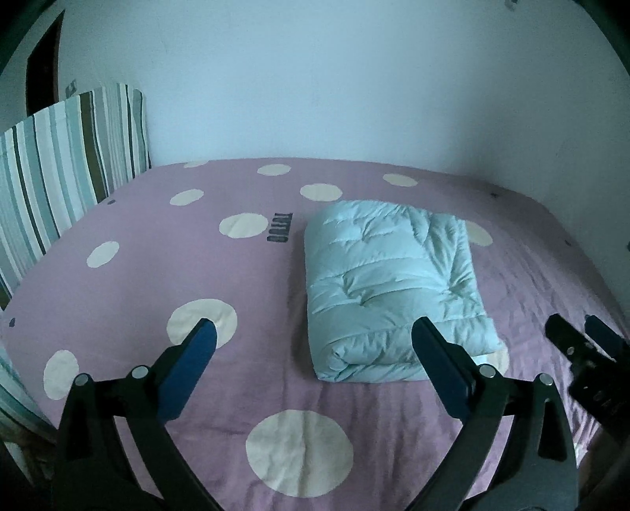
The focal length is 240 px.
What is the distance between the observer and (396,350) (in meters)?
0.193

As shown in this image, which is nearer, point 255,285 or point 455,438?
point 455,438

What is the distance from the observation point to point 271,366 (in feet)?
0.826

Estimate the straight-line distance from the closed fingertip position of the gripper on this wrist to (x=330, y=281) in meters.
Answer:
0.134

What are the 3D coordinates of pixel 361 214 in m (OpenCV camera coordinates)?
(0.069, -0.061, 0.339)

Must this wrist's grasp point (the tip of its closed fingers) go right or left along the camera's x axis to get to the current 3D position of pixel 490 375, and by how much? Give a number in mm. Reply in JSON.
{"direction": "right", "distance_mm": 60}

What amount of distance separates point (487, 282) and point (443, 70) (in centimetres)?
71.0

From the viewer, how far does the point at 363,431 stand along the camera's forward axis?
19.0cm

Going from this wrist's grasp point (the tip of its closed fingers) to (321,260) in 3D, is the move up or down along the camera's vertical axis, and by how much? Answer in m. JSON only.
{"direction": "up", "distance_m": 0.030}

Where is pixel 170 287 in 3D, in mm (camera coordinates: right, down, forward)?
(-229, 50, 344)

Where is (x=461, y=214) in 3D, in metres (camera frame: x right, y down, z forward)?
(0.381, -0.108, 0.538)

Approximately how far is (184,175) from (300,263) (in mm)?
617

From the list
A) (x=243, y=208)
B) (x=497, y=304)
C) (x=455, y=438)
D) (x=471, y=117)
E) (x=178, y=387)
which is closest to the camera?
(x=178, y=387)

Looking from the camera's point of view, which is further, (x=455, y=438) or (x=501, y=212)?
(x=501, y=212)

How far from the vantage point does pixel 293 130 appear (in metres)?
0.766

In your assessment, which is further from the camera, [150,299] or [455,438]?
[150,299]

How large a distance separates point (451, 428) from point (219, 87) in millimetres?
1053

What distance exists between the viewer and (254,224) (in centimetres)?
48.4

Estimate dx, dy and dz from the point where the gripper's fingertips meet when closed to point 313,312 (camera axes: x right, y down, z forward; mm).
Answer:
(1, 21, 112)

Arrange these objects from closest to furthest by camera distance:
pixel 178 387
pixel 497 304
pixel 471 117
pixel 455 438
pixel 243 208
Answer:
1. pixel 178 387
2. pixel 455 438
3. pixel 497 304
4. pixel 243 208
5. pixel 471 117

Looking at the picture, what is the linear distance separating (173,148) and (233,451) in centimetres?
105.2

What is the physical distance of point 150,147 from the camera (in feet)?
2.716

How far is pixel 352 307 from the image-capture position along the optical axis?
22.7 cm

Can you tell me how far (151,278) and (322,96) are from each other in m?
0.725

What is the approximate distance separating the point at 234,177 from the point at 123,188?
49.5cm

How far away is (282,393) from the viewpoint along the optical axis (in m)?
0.225

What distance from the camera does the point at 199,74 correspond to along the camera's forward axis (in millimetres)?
643
